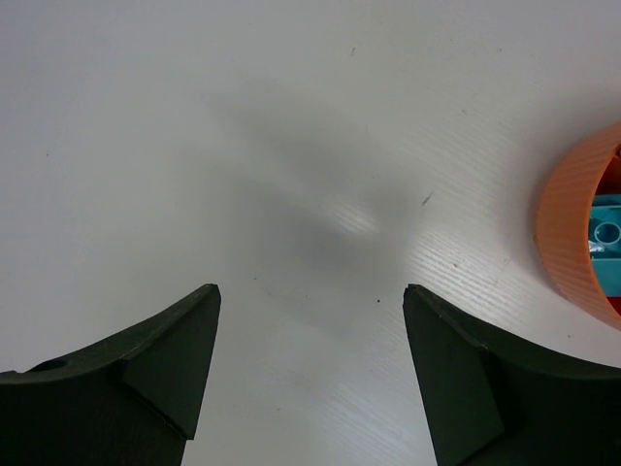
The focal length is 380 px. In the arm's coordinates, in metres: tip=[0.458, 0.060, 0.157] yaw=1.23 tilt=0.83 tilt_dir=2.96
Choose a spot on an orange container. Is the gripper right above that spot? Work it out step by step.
Orange container: pixel (589, 172)
Where the gripper would land: (347, 256)
Gap right in the image ≈ 0.143 m
Gap up in the image ≈ 0.056 m
Image right, in the arm's axes = (cos(yaw), sin(yaw)) = (cos(1.23), sin(1.23)) = (0.334, 0.942)
Image up, in the arm's axes = (-sin(yaw), cos(yaw)) = (-0.942, 0.334)
Move = gap right · image right + gap up · image up = 0.143 · (0.334, 0.942) + 0.056 · (-0.942, 0.334) = (-0.005, 0.153) m
New position = tip + move = (0.458, 0.060) + (-0.005, 0.153) = (0.453, 0.213) m
Distance to move = √((-0.005)² + 0.153²) = 0.153 m
Lined up (within 0.02 m)? 0.153 ≥ 0.02, so no
